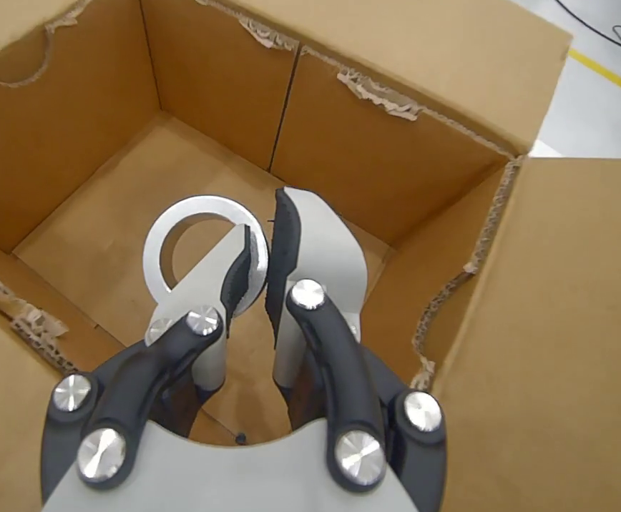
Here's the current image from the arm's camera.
the spot at (307, 306) depth from viewpoint (meters): 0.085
the spot at (51, 81) vs the spot at (181, 91) closest: spot at (51, 81)
depth at the spot at (250, 190) (meters): 0.341
distance from camera to the spot at (409, 456) (meters): 0.072
depth at the spot at (378, 448) (meters): 0.064
the spot at (7, 162) depth estimate (meters): 0.207
